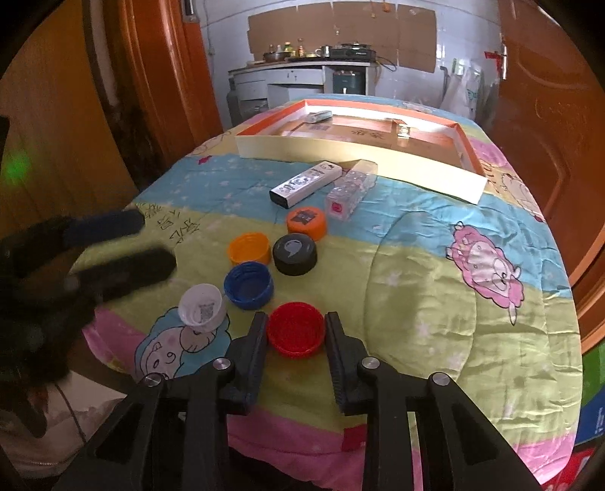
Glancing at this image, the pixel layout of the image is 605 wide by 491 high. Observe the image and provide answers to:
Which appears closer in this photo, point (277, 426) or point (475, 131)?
point (277, 426)

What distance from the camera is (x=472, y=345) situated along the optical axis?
104mm

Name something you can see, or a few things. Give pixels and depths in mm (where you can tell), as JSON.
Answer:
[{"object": "red cap", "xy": [296, 334], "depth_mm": 117}, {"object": "clear plastic box", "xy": [350, 191]}]

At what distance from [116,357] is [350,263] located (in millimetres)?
183

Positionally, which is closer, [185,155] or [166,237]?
[166,237]

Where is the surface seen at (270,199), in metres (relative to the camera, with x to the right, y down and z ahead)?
(-0.026, -0.056, 0.214)

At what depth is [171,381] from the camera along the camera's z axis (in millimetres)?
67

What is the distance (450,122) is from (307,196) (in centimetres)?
32.6

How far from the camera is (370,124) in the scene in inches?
13.46

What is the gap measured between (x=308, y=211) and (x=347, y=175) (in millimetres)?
56

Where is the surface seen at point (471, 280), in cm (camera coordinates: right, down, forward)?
(12.4, 1.5, 13.3)

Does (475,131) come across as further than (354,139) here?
Yes

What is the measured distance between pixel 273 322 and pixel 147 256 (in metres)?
0.07

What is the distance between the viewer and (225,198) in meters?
0.23

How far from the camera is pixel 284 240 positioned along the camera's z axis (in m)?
0.16

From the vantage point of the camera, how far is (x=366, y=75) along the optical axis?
1208 mm

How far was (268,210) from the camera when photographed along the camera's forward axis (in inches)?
8.06

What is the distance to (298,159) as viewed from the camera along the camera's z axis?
0.837ft
